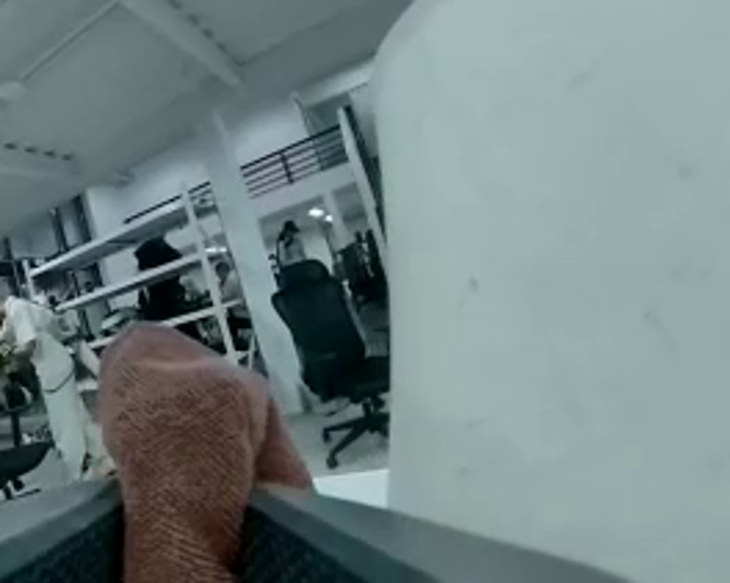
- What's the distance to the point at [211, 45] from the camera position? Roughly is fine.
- Close to 103 in.
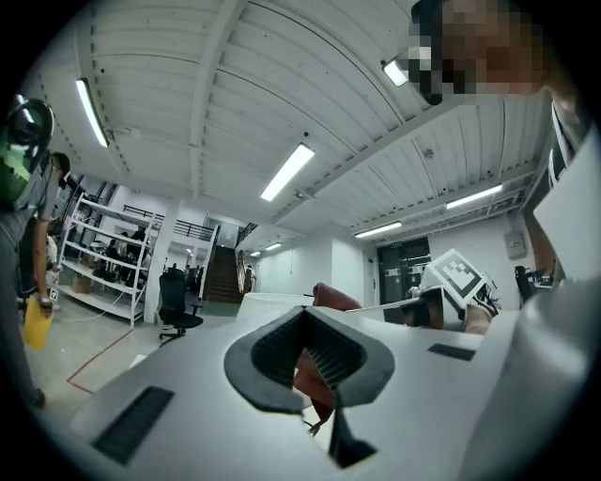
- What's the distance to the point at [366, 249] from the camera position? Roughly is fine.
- Close to 177 in.
